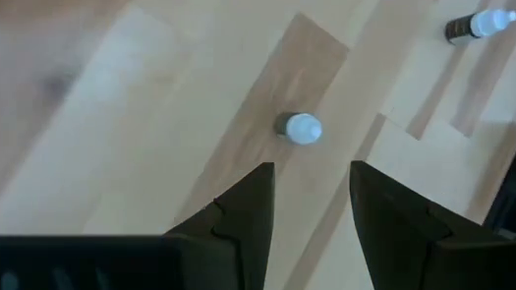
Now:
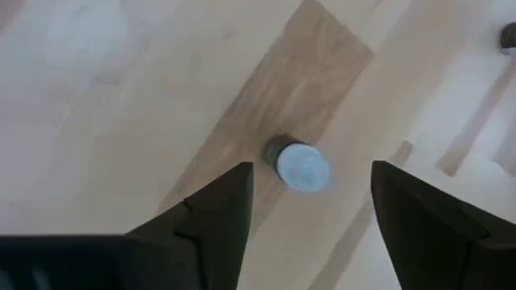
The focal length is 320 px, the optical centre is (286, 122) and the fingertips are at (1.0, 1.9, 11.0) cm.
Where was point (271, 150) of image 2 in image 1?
[280, 122]
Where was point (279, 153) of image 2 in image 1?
[286, 121]
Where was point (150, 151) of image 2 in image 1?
[195, 128]
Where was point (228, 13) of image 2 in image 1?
[243, 27]
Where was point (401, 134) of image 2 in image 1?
[376, 108]
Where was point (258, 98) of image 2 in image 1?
[268, 86]
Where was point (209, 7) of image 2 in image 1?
[231, 24]
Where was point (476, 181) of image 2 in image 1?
[438, 142]
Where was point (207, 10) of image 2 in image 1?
[230, 26]
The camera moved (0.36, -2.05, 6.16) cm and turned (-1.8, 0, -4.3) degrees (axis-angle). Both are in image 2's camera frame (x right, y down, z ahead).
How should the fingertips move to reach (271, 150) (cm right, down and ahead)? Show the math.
Match in image 1: (280, 122)
Lens distortion: small
With the camera's turn undone = (280, 122) rotated by (1.8, 0, 4.3) degrees = (280, 112)
Disparity in y = 112 - 150 = -38 px
Pixels from centre = 112 - 122 = -10 px
Depth = (focal length × move down - pixels from centre × move ahead) / disparity = (320 × (-2.05) - (-10) × 6.16) / (-38) = (-656 - (-61.6)) / (-38) = -594.4 / (-38) = 15.6 cm
Right of the camera = (x - centre x) × depth / focal length = (271 - 286) × 15.6 / 320 = -0.7 cm
Down from the camera = (y - centre y) × depth / focal length = (150 - 122) × 15.6 / 320 = 1.4 cm
From the fingertips = (right, down, depth) - fingertips = (-0.7, 1.4, 15.6) - (1.0, 1.9, 11.0) = (-1.7, -0.5, 4.6) cm
Between the fingers? no
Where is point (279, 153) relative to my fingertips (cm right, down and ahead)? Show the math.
Match in image 1: (286, 121)
Lens distortion: small
With the camera's turn undone = (286, 121) rotated by (1.8, 0, 4.3) degrees = (286, 111)
Disparity in y = 111 - 153 = -42 px
Pixels from centre = 111 - 122 = -11 px
Depth = (focal length × move down - pixels from centre × move ahead) / disparity = (320 × (-2.05) - (-11) × 6.16) / (-42) = (-656 - (-67.76)) / (-42) = -588.24 / (-42) = 14.0 cm
Right of the camera = (x - centre x) × depth / focal length = (279 - 286) × 14.0 / 320 = -0.3 cm
Down from the camera = (y - centre y) × depth / focal length = (153 - 122) × 14.0 / 320 = 1.4 cm
From the fingertips = (right, down, depth) - fingertips = (-0.3, 1.4, 14.0) - (1.0, 1.9, 11.0) = (-1.3, -0.5, 3.0) cm
Between the fingers? no
